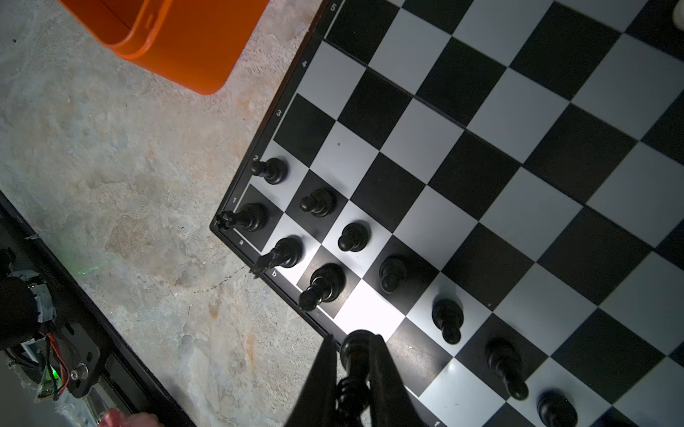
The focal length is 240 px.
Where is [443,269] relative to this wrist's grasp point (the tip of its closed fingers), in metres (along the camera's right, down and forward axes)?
(0.051, -0.021, 0.036)

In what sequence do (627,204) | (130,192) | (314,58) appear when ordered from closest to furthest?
(627,204)
(314,58)
(130,192)

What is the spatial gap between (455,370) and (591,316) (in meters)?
0.069

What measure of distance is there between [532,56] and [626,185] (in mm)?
70

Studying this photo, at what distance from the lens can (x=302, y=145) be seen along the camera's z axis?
0.493ft

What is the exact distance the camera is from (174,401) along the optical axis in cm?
21.6

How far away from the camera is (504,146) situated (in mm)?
120

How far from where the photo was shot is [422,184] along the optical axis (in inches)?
5.18

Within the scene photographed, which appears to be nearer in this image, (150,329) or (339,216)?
(339,216)

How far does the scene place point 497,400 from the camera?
0.127 m

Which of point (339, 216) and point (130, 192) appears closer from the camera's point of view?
point (339, 216)

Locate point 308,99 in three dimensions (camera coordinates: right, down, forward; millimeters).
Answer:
(-26, -64, 148)

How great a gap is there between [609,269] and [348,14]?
0.181m

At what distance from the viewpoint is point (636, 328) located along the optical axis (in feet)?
0.360

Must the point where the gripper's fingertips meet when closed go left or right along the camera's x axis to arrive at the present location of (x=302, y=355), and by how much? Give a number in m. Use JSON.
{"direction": "left", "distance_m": 0.035}

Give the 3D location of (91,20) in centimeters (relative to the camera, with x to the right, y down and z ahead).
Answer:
(-15.7, -10.7, 14.5)

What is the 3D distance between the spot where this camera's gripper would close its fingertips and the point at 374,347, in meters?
0.020

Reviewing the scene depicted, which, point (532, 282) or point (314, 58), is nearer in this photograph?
point (532, 282)

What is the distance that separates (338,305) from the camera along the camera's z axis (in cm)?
14.8

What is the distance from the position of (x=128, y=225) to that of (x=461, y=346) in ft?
0.938

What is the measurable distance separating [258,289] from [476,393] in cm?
15.3

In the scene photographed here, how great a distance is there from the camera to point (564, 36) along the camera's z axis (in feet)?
0.364

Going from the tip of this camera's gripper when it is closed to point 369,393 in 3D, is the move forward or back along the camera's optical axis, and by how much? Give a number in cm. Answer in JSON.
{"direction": "back", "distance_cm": 3.1}

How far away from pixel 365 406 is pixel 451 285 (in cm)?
8.6

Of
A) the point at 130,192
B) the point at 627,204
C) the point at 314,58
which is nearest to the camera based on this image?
the point at 627,204

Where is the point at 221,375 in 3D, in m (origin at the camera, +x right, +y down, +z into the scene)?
(-0.108, 0.129, 0.200)

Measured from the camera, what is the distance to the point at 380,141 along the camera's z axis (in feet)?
0.449
